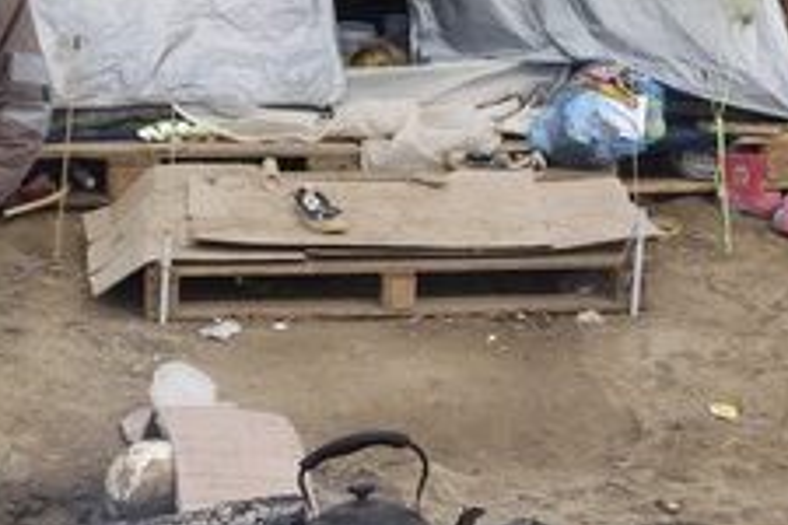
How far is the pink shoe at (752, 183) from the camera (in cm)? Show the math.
Edge pixels: (753, 147), (753, 216)
Actual span across the line of sight ≈ 24.8 cm
Span in the image = 216 - 147 = 69 px
Focal length ≈ 2540 px
Depth = focal length · actual span / span in the image = 2540 · 24.8 / 69 = 912.9 cm
